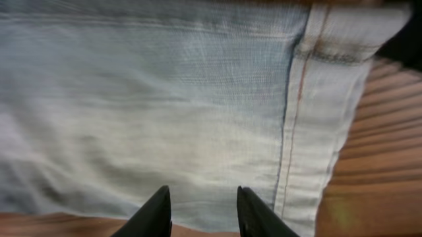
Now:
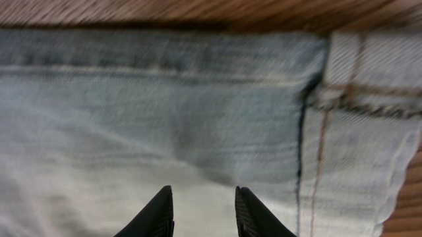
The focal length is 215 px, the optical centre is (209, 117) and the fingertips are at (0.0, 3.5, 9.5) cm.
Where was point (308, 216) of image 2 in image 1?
[288, 146]
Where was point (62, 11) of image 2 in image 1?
out of view
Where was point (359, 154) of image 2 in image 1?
[325, 95]
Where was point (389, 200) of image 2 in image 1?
[343, 132]
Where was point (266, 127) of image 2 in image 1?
[265, 72]
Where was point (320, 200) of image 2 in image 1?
[297, 132]
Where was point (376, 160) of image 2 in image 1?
[335, 100]
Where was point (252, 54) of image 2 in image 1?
[262, 15]
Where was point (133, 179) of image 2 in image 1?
[157, 119]
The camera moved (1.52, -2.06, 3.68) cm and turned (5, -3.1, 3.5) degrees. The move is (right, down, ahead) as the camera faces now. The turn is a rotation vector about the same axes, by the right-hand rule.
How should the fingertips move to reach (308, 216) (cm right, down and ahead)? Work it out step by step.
In image 1: (288, 146)
Lens distortion: small
Corrected for the turn = (288, 146) rotated by (-5, 3.1, -3.5) degrees = (305, 161)
Shift in y = 161 - 216 = -55 px
Pixels from centre = 161 - 117 = 44 px
Depth = (focal length × move down - pixels from centre × move ahead) / shift = (215 × (-2.06) - 44 × 3.68) / (-55) = (-442.9 - 161.92) / (-55) = -604.82 / (-55) = 11.0 cm
Right of the camera = (x - centre x) × depth / focal length = (308 - 209) × 11.0 / 215 = 5.1 cm
Down from the camera = (y - centre y) × depth / focal length = (216 - 117) × 11.0 / 215 = 5.1 cm
From the fingertips = (right, down, depth) - fingertips = (5.1, 5.1, 11.0) - (0.0, 3.5, 9.5) = (5.1, 1.6, 1.5) cm
Is that point where the fingertips would close? no
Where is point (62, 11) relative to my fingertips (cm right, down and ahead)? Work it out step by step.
In image 1: out of view, so can't triangulate
Estimated depth ≈ 8.5 cm
Right of the camera ≈ -5.9 cm
Down from the camera ≈ -4.3 cm
From the fingertips = (right, down, depth) - fingertips = (-5.9, -4.3, 8.5) - (0.0, 3.5, 9.5) = (-5.9, -7.8, -1.0) cm
Is that point where the fingertips would close? no
